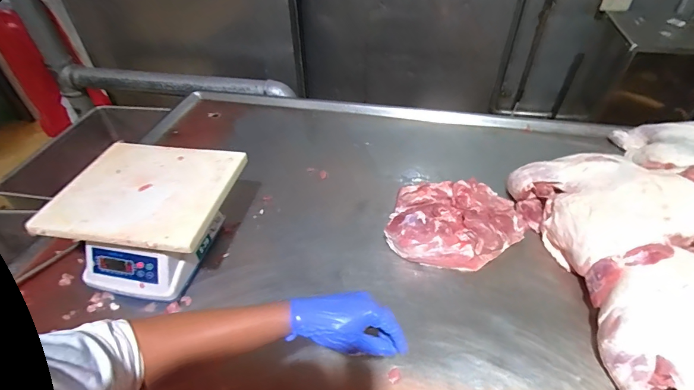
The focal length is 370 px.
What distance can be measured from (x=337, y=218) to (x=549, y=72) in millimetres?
1680

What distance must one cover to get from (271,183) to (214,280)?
53.7 centimetres

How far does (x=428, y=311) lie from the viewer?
2.588 ft

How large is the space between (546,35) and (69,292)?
7.362 ft

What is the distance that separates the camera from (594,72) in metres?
1.961

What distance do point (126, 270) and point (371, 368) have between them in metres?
0.557

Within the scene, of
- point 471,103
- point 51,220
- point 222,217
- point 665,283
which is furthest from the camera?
point 471,103

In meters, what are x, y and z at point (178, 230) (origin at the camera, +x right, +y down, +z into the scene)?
(-0.333, 0.070, 0.731)

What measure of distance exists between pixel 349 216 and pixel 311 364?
39.2 cm

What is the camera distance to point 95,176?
0.881 m

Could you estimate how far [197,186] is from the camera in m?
0.831

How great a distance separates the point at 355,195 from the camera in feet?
4.313

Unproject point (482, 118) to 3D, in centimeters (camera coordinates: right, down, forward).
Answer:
(48.2, -27.2, 131.9)

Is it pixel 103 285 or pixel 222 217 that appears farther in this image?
pixel 222 217

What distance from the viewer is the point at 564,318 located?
78.5cm

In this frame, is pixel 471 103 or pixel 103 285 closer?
pixel 103 285

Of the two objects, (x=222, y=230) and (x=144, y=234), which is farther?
(x=222, y=230)

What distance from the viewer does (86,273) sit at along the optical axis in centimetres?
83.2

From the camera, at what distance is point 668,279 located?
690 mm

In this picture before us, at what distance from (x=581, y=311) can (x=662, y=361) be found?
176mm

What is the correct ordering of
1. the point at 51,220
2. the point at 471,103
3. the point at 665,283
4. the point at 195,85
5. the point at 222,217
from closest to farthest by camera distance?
the point at 665,283
the point at 51,220
the point at 222,217
the point at 195,85
the point at 471,103

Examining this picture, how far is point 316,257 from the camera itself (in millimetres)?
918

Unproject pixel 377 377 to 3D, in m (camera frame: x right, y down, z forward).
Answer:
(0.058, 0.345, 0.699)
